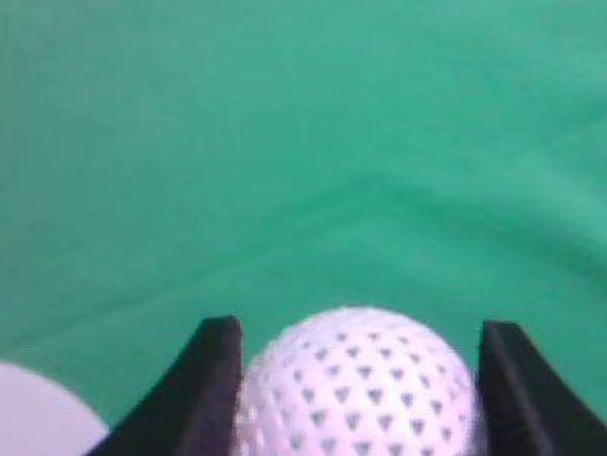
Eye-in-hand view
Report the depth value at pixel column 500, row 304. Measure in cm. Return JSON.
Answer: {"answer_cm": 23.3}
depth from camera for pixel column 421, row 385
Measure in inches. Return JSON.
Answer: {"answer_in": 4.1}
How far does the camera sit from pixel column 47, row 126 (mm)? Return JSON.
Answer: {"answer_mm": 249}
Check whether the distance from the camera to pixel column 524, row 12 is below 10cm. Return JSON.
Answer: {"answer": false}
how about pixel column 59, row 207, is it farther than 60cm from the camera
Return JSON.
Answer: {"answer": false}
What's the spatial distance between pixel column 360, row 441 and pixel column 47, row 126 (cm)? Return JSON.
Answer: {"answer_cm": 18.5}
